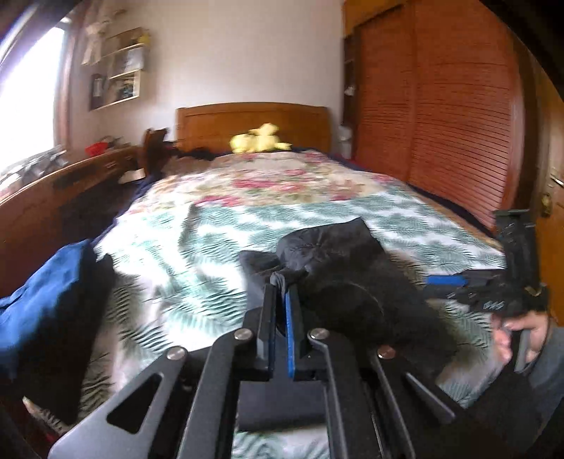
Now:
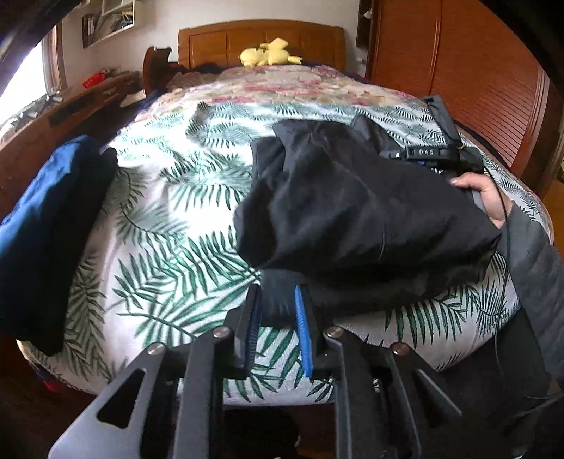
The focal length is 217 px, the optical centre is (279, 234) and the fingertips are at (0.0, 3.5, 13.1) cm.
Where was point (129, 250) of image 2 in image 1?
[134, 364]
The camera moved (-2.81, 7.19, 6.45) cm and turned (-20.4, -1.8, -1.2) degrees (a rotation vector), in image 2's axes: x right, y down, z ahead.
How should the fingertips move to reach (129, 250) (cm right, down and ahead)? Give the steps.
Match in image 1: (134, 364)
Lens distortion: too large to triangulate
Depth by eye ≈ 20.1 cm
Right of the camera ≈ -16.8 cm
Down from the camera ≈ 1.8 cm
From the fingertips = (right, down, depth) − fingertips = (-16.8, 1.8, 20.1) − (0.0, 3.5, 13.1) = (-16.8, -1.7, 7.0) cm
Would the fingertips close on that exact spot? no
